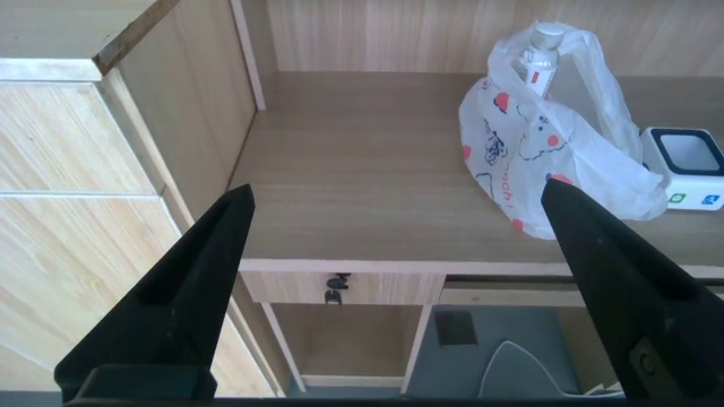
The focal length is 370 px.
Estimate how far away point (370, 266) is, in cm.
46.8
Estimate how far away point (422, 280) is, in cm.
52.7
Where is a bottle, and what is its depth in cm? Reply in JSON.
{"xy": [536, 61], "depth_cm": 53.8}
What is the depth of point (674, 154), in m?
0.53
